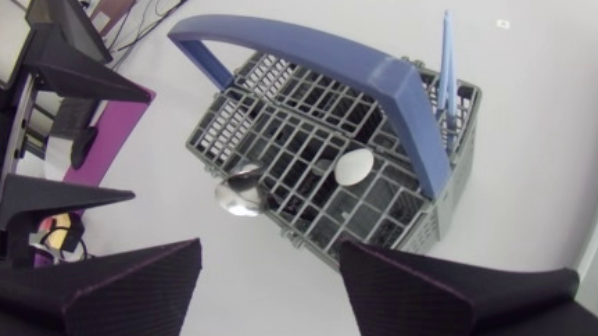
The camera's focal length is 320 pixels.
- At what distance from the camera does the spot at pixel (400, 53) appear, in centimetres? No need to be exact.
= 38
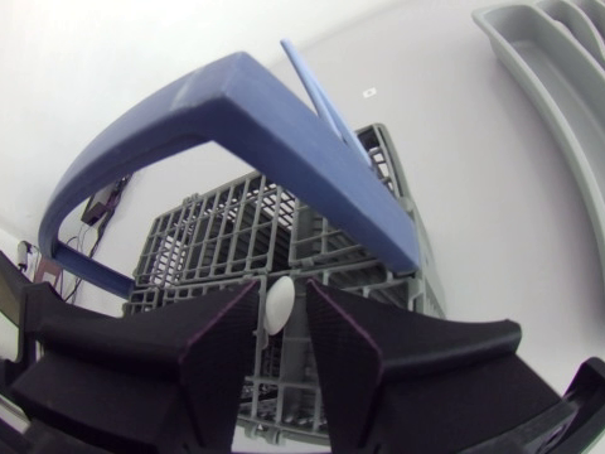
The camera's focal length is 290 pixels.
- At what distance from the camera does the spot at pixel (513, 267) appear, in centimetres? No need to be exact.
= 17
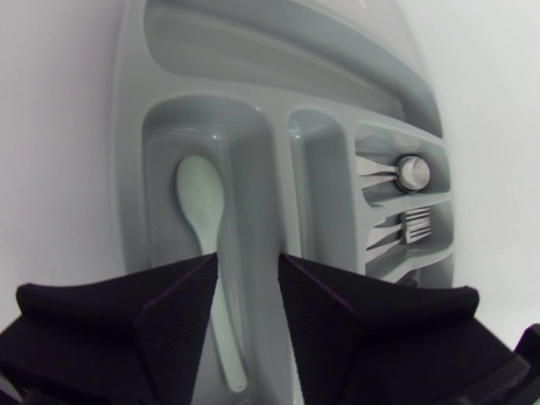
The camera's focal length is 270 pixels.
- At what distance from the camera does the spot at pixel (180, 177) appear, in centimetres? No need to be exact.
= 12
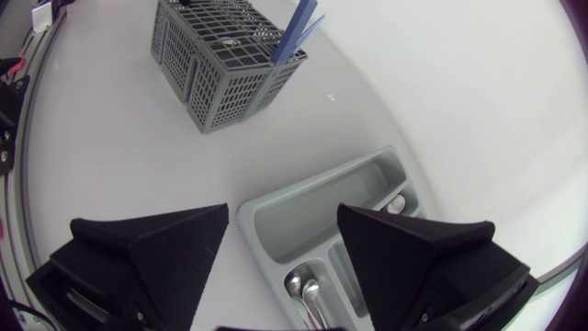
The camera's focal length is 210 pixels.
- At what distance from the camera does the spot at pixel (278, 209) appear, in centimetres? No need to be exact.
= 27
